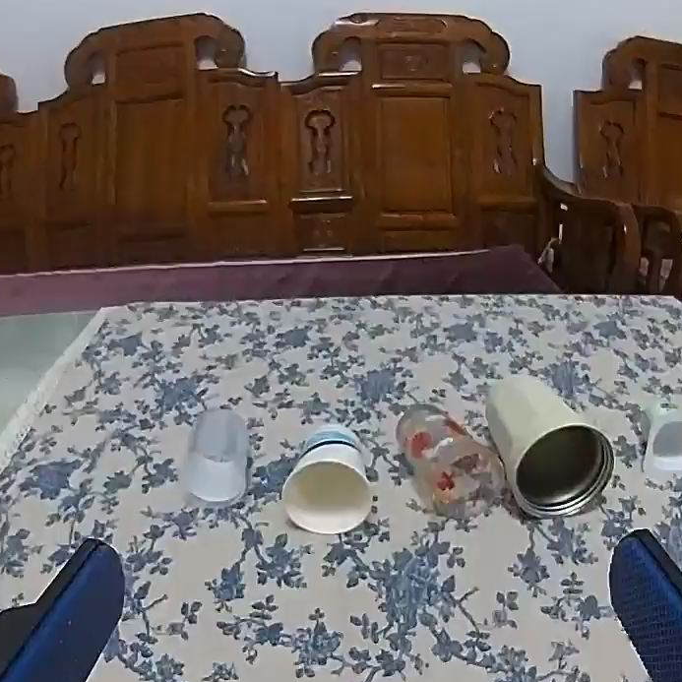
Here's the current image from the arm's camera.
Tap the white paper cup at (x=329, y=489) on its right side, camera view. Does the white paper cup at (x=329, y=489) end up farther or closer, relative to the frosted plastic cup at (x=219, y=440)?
Closer

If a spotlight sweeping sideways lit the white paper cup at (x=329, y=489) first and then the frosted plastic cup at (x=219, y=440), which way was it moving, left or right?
Left

